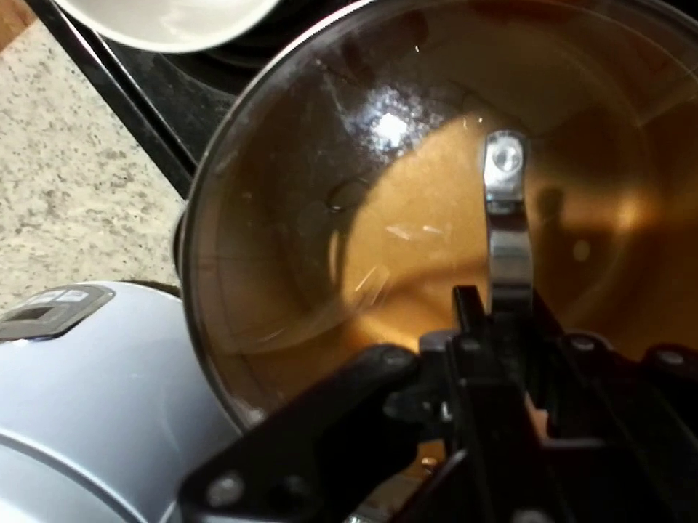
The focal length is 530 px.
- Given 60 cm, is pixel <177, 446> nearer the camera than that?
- Yes
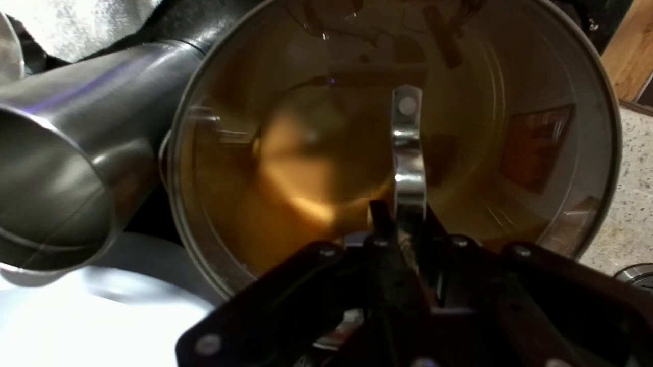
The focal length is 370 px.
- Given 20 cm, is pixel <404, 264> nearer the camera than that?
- Yes
